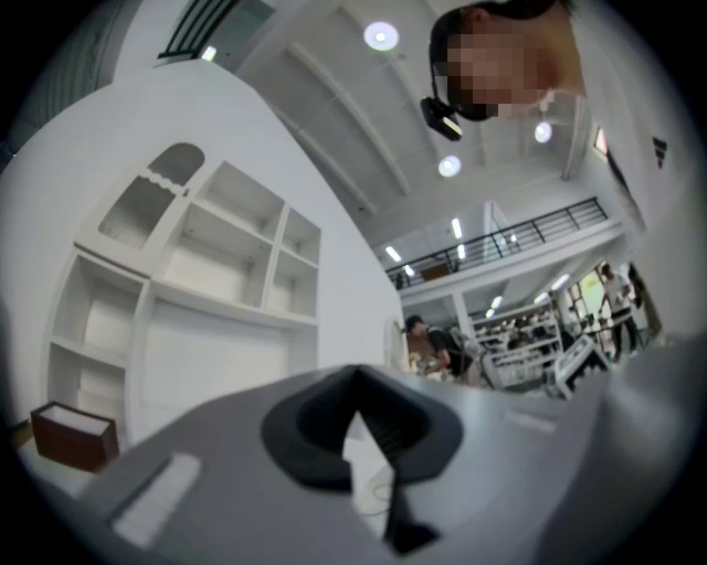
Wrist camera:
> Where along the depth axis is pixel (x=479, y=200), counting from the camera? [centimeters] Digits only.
430
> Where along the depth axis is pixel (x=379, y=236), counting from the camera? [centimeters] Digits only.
603
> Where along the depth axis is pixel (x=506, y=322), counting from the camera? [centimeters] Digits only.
309
